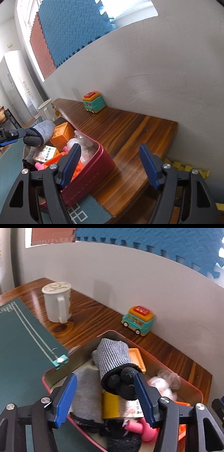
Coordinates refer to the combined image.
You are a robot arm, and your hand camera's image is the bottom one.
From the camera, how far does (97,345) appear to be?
0.265 m

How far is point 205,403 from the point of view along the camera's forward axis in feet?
0.723

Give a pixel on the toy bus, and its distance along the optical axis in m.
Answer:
(138, 320), 0.341 m

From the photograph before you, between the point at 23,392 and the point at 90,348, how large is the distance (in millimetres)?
166

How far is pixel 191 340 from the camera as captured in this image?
300 millimetres

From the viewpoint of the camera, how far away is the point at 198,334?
27.8 cm

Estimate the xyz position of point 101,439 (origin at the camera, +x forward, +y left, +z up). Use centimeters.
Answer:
(15.8, 1.4, -16.2)

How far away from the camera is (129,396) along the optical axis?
121mm

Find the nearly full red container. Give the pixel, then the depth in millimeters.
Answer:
(198,391), 180 millimeters

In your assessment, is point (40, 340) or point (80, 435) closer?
point (80, 435)

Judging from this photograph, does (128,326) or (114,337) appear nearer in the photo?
(114,337)

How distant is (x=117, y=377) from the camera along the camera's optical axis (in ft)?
0.431

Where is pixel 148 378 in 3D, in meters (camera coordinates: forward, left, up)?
(0.256, -0.079, -0.082)

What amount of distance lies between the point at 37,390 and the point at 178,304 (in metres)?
0.377

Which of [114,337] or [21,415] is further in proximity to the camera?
[114,337]

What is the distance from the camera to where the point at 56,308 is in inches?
12.16

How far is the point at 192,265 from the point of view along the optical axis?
234mm

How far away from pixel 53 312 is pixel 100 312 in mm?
157

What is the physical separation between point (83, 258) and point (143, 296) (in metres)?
0.277
